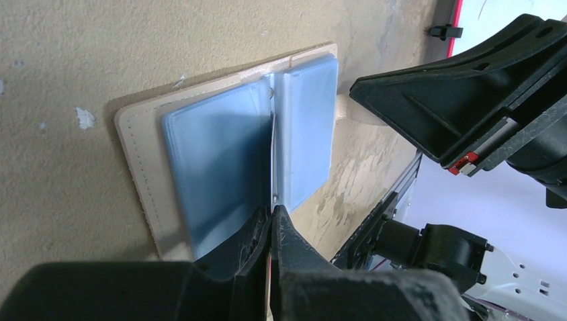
[request] Who is nearer to the camera, point (463, 131) or point (142, 64)?
[reply] point (142, 64)
[request] Who is nearer to the camera, point (232, 113) or point (313, 97)?
[reply] point (232, 113)
[request] Who is nearer to the camera, point (534, 155) or point (233, 117)?
[reply] point (233, 117)
[request] What's the distance between point (233, 117) and point (534, 155)?
[reply] 0.197 m
[request] What's the range from the camera to point (339, 198)?
[reply] 0.312 m
[request] Next, the distance between point (463, 131) and point (313, 97).
[reply] 0.104 m
[request] Point (339, 198) and point (142, 64): distance?
[reply] 0.250 m
